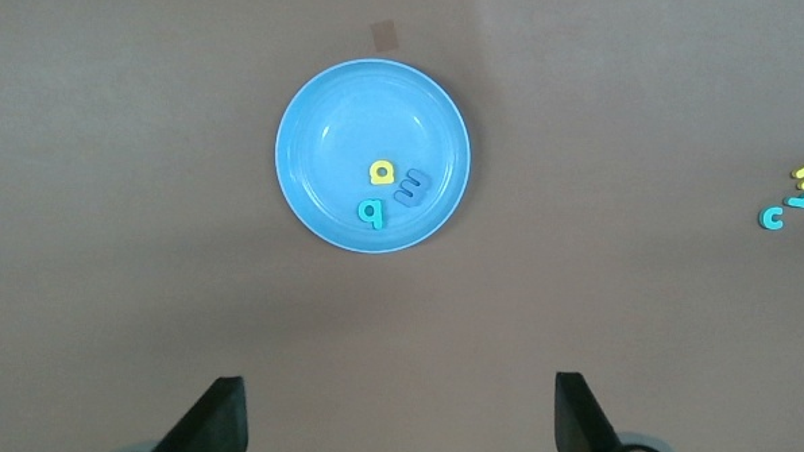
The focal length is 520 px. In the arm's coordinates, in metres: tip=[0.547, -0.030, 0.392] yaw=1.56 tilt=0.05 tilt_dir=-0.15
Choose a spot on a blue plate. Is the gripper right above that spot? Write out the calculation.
Blue plate: at (337, 135)
Where the gripper would land: (429, 194)
Offset right in the picture ≈ -0.094 m
Offset up in the picture ≈ 0.064 m
Picture right, in the arm's axes = (cos(yaw), sin(yaw)) = (cos(1.56), sin(1.56)) = (0.011, 1.000)
Picture up, in the arm's axes = (-sin(yaw), cos(yaw)) = (-1.000, 0.011)
Move = offset right × picture right + offset up × picture up = -0.094 × (0.011, 1.000) + 0.064 × (-1.000, 0.011) = (-0.065, -0.093) m
New position = tip + move = (0.547, -0.030) + (-0.065, -0.093) = (0.482, -0.123) m
Length of the move = √((-0.065)² + (-0.093)²) = 0.113 m
Lined up (within 0.02 m)? 0.113 ≥ 0.02, so no
